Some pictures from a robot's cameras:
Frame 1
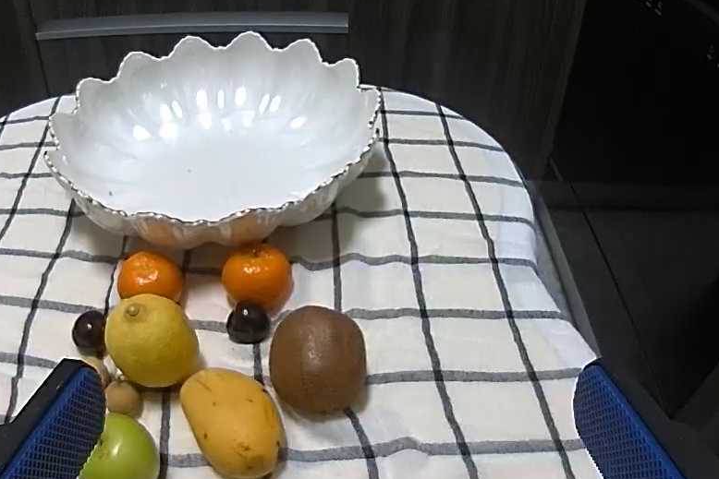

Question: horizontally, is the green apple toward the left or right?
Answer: left

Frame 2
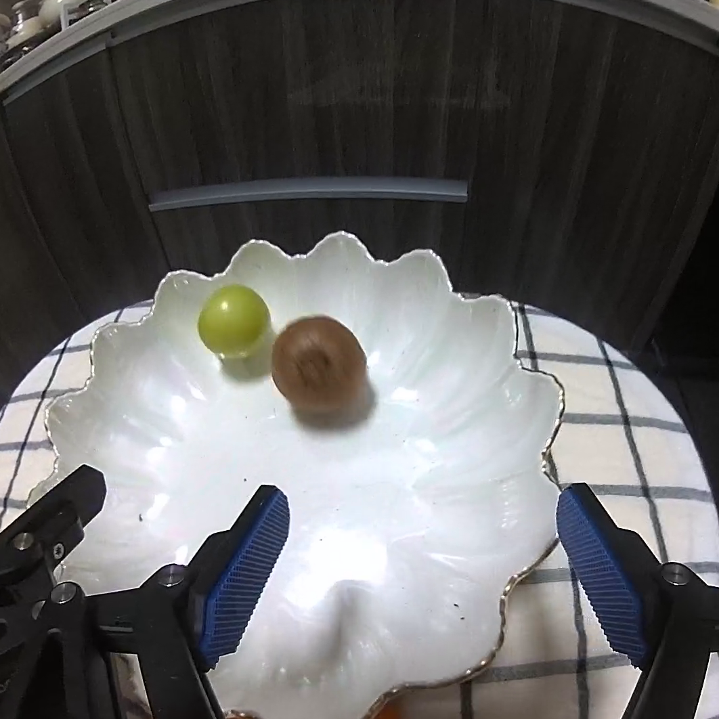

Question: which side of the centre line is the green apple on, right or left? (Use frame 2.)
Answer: left

